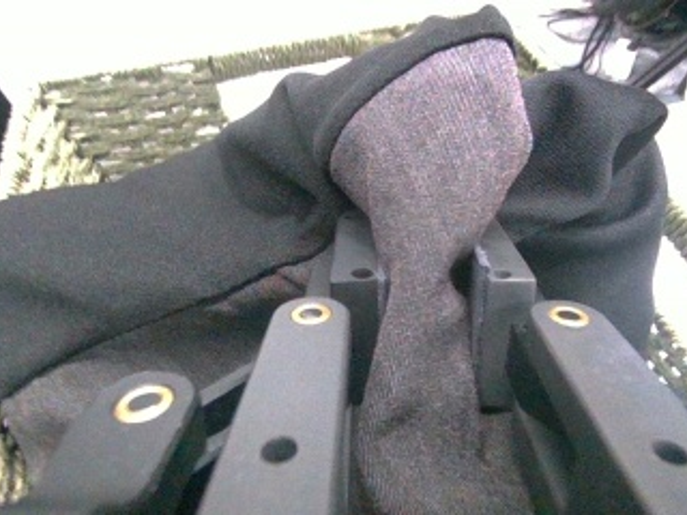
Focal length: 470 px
Q: the depth at the point at (149, 204)? Tell me briefly.
A: About 14.5 cm from the camera.
Q: Along the viewing direction, how far away is the point at (147, 329)? Tell me briefly.
A: Depth: 14.5 cm.
Q: How much is the distance from the dark garment at (432, 162) to the point at (149, 204)? Answer in a sentence.
A: They're about 9.3 cm apart.
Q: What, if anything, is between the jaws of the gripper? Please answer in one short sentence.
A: The gripper has a fold of dark fabric between its jaws.
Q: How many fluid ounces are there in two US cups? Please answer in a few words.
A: 16 fluid ounces
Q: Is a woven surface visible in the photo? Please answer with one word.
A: Yes
Q: How far away from the viewer does the dark garment at (432, 162) sit? Answer in a sentence.
A: It's 9.1 cm away.
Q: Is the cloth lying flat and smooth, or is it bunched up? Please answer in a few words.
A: Bunched up
